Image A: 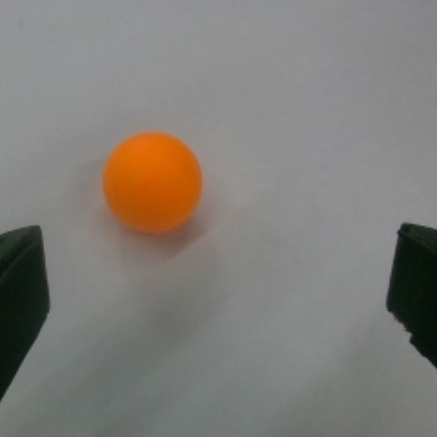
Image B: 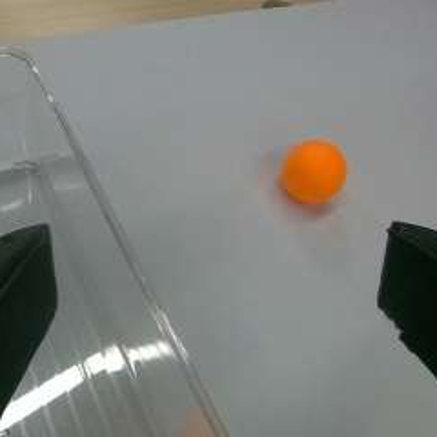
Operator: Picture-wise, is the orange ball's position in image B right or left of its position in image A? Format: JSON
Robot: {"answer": "right"}
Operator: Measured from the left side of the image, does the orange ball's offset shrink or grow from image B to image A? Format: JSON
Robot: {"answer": "shrink"}
